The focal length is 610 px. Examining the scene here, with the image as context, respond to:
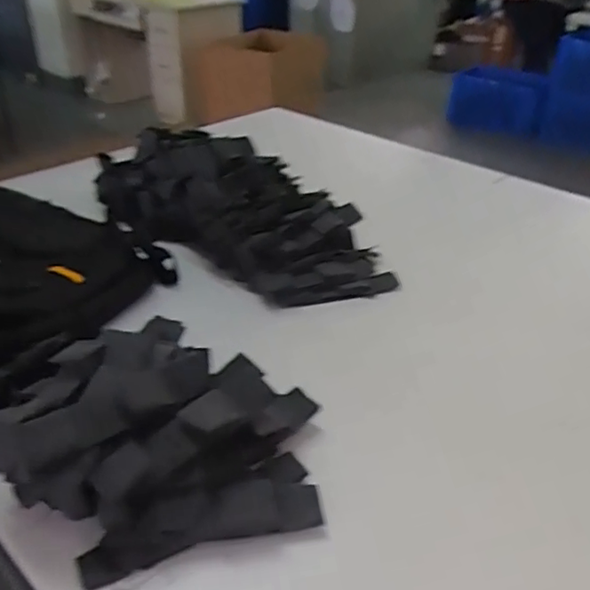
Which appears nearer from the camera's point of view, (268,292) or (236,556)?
(236,556)

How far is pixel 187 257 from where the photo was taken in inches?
44.64

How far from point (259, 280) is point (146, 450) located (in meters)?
0.48

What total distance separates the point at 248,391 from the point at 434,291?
46.6 cm

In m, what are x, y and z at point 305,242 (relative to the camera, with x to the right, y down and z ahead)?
(0.017, -0.086, 0.989)

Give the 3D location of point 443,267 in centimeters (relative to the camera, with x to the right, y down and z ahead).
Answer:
(26.0, -4.9, 106.6)

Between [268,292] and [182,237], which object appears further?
[182,237]

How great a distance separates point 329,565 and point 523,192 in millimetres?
1133

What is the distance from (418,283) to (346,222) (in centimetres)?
16.7

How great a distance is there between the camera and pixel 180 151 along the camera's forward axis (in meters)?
1.19

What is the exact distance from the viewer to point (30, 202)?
3.818 ft

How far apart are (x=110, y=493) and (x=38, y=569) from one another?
12.0 centimetres

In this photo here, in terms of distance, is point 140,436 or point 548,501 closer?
point 140,436

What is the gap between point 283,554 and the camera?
56.7 cm

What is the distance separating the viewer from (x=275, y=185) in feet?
3.54

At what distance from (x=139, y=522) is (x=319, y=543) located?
17.0 cm

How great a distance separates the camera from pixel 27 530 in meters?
0.60

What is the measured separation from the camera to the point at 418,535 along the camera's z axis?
0.78 meters

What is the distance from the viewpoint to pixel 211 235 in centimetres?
104.1

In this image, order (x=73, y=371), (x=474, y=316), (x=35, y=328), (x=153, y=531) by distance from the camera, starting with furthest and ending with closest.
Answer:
(x=474, y=316)
(x=35, y=328)
(x=73, y=371)
(x=153, y=531)

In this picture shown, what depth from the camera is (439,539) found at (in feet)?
2.63

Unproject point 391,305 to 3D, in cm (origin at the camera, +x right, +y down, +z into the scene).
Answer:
(15.7, 1.7, 99.0)

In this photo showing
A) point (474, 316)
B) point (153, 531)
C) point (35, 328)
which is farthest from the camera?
point (474, 316)
